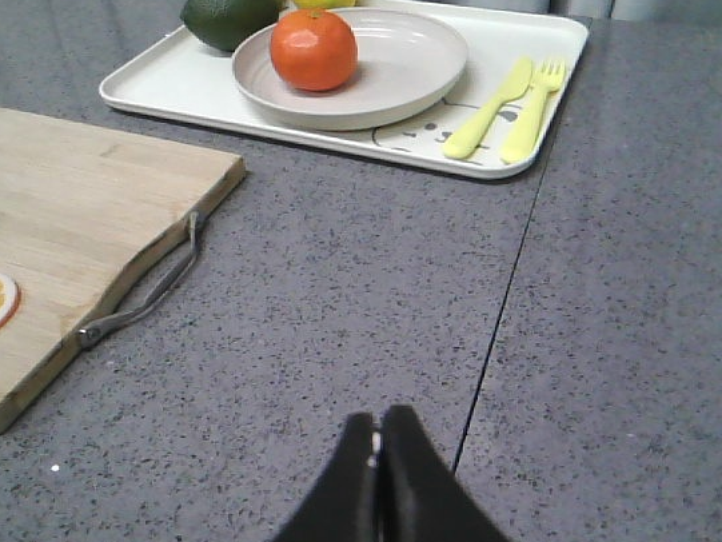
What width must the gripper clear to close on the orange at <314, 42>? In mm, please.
69 mm, roughly.
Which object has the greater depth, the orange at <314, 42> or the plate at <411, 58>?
Probably the plate.
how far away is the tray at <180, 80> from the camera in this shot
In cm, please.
58.7 cm or so.
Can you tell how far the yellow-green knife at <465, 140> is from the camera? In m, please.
The camera is 0.483 m from the yellow-green knife at <465, 140>.
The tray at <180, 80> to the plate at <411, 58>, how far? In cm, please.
I'd say 20.7 cm.
